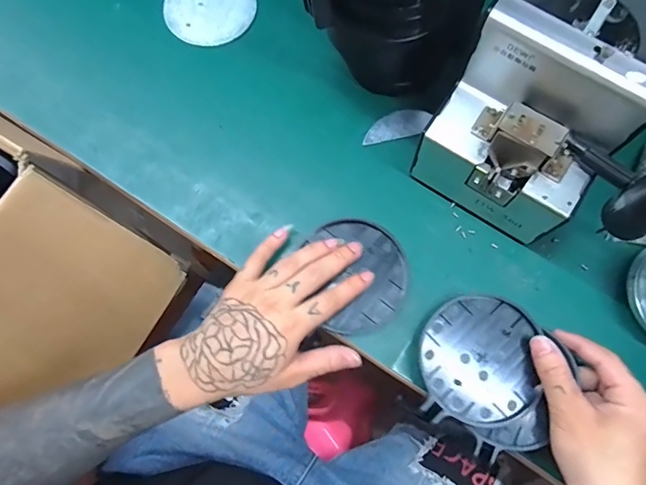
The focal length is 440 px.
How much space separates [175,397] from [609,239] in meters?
0.393

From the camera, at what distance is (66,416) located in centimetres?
32.2

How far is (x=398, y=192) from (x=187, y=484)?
1.122ft

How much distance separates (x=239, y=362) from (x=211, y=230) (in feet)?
0.421

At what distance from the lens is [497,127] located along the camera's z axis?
30.7 cm

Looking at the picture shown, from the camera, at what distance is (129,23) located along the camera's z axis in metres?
0.483

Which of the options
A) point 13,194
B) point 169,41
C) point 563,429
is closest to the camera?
point 563,429

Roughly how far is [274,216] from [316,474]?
0.293 meters

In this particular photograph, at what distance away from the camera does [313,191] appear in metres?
0.407

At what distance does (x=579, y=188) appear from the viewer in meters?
0.311

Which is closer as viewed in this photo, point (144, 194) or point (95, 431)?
point (95, 431)

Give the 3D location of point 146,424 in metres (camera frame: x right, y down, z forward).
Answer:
(-0.131, 0.135, 0.327)

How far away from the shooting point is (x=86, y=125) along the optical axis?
0.437 metres

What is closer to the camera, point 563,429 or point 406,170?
point 563,429

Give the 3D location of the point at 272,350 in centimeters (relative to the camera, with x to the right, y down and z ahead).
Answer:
(-3.8, 8.4, 33.6)

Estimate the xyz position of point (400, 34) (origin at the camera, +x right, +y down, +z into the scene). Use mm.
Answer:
(62, -162, 342)

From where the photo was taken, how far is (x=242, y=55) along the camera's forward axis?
45.6 centimetres

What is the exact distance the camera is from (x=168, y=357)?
0.337m

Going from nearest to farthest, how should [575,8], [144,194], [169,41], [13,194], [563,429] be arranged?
[563,429] < [575,8] < [13,194] < [144,194] < [169,41]

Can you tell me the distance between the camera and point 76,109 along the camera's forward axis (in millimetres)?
445

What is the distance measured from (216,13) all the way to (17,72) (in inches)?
8.38

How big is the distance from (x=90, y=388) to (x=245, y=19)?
37.7cm

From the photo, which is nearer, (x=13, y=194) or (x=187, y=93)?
(x=13, y=194)
